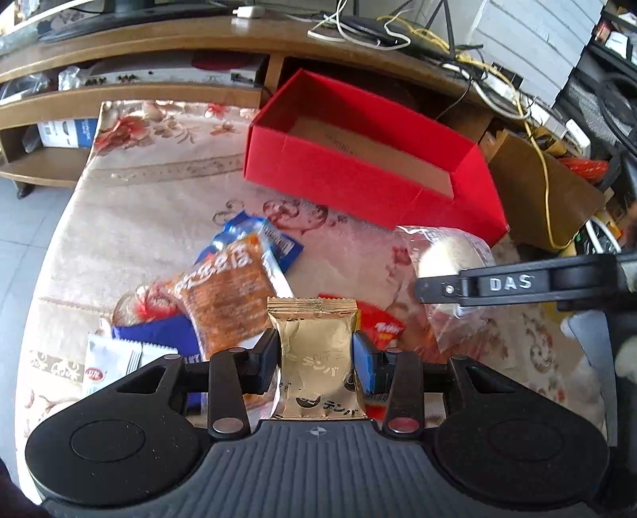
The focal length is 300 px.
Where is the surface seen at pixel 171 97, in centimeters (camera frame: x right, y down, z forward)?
(-21.1, -24.7, 34.0)

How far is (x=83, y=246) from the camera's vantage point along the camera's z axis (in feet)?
0.703

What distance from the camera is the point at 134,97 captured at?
0.329 metres

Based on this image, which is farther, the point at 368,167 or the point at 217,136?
the point at 217,136

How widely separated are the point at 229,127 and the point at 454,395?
1.361 feet

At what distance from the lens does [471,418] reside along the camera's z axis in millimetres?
57

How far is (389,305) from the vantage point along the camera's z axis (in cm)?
26.6

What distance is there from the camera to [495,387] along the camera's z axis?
0.073 meters

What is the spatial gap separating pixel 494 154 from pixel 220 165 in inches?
18.24

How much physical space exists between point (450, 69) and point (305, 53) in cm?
29.2

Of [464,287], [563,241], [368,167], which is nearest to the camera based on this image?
[464,287]

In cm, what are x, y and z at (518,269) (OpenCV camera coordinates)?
(10.1, 0.0, 12.5)

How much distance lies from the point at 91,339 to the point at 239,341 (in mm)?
112

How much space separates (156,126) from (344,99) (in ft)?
0.883

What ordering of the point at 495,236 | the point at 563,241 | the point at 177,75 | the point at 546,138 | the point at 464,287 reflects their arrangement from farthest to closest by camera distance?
the point at 563,241 → the point at 546,138 → the point at 177,75 → the point at 495,236 → the point at 464,287

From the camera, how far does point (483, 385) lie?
77mm

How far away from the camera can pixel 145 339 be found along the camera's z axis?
7.01 inches

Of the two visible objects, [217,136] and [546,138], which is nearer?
[217,136]

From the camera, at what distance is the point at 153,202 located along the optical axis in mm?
265

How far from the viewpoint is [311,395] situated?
0.130m

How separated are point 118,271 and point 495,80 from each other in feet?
2.767

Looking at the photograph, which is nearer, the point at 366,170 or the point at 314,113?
the point at 366,170

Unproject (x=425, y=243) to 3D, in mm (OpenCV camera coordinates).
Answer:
(81, -19, 214)
